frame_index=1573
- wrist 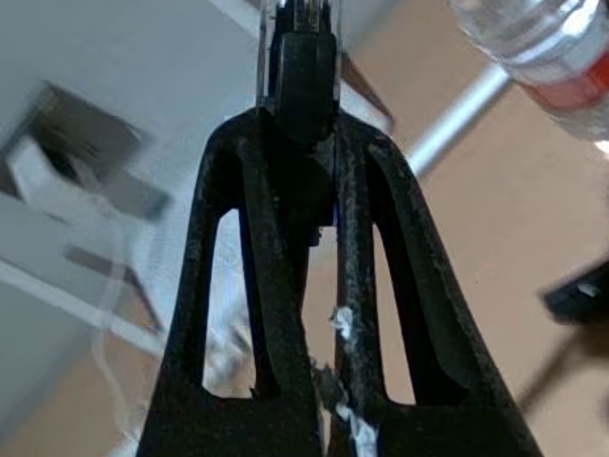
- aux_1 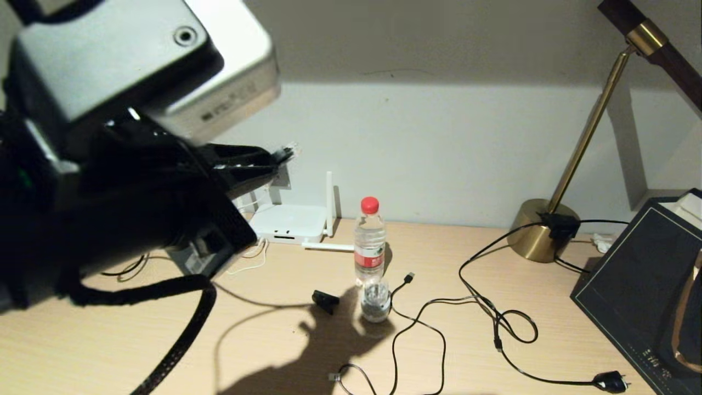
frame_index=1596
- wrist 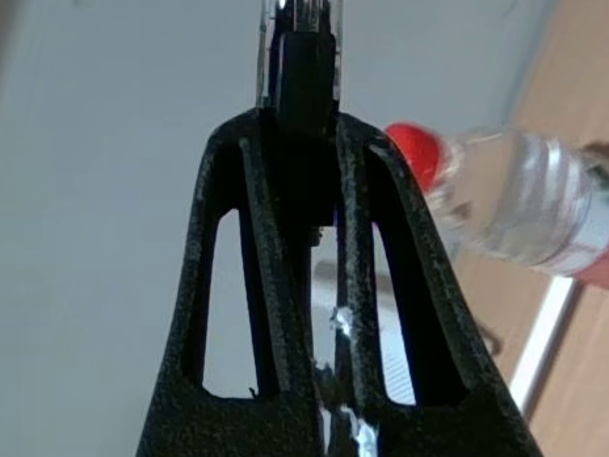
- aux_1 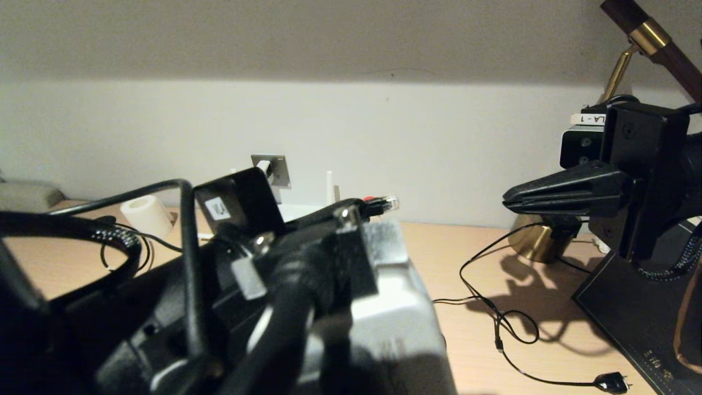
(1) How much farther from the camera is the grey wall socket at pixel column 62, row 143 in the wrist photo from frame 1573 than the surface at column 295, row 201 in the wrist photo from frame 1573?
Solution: 18.4 in
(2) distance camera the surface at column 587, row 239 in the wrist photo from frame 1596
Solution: 16.6 in
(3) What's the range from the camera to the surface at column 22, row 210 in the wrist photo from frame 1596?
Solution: 21.2 in
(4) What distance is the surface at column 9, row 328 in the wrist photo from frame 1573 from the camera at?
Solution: 27.2 in
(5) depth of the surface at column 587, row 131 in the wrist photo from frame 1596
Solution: 23.0 in
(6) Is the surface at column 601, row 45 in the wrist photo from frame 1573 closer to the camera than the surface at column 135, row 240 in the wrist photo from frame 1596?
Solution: Yes
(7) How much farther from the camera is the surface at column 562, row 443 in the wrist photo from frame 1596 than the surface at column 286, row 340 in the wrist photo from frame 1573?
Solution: 17.1 in
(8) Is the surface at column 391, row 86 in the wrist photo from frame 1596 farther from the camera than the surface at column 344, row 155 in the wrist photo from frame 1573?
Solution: Yes
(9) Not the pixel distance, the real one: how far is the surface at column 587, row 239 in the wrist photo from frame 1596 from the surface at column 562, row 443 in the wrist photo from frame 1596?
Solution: 6.4 in
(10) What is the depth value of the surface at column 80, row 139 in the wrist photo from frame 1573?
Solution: 23.5 in
